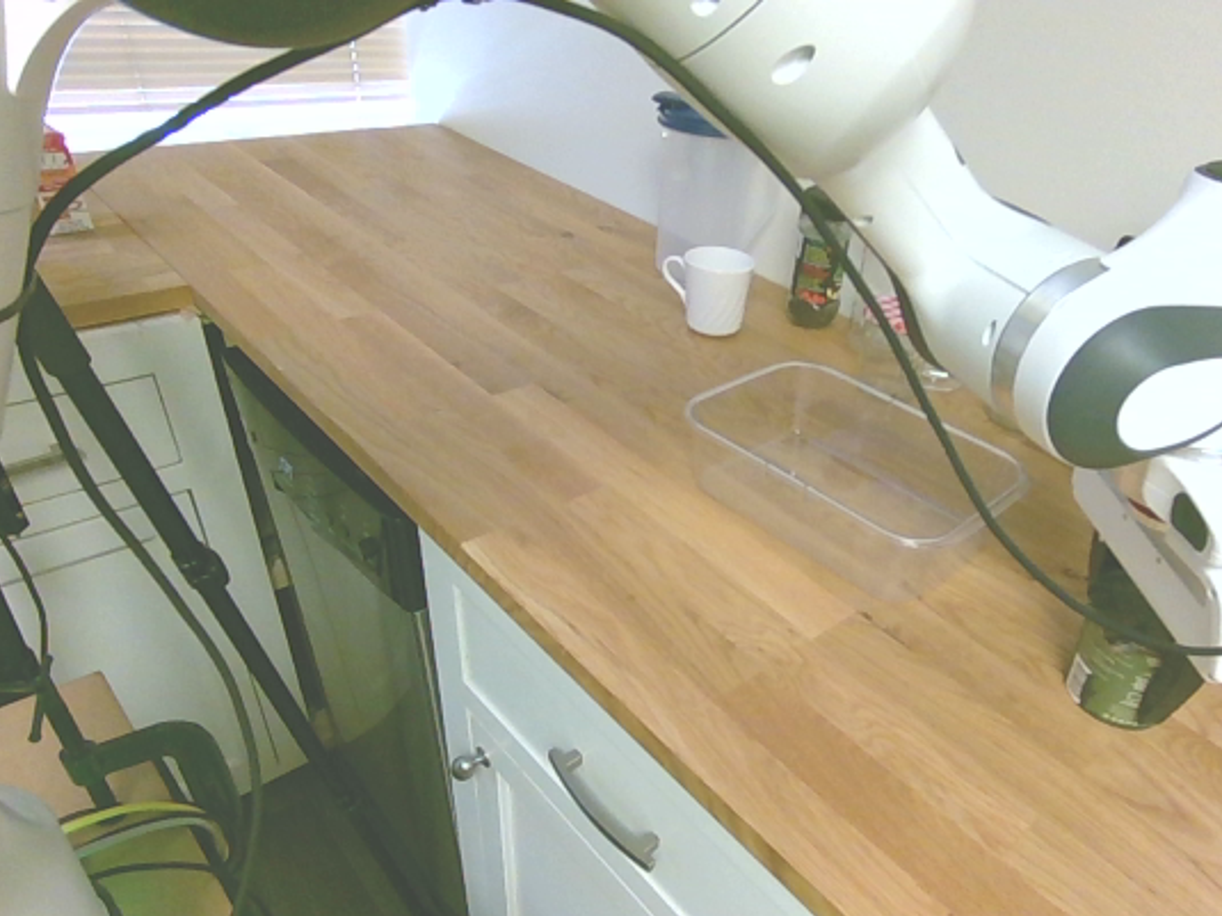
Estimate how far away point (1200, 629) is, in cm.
50.2
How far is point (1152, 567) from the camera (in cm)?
54.7
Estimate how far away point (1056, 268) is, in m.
0.432
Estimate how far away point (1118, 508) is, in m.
0.583
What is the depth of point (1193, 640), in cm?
51.0
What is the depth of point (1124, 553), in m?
0.580
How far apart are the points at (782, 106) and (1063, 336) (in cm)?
18.9
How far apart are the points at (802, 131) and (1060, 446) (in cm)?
20.8
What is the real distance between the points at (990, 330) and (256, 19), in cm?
35.0
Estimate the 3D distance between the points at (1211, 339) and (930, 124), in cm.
16.0
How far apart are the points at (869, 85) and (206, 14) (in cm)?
18.2
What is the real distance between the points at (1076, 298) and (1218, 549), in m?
0.152
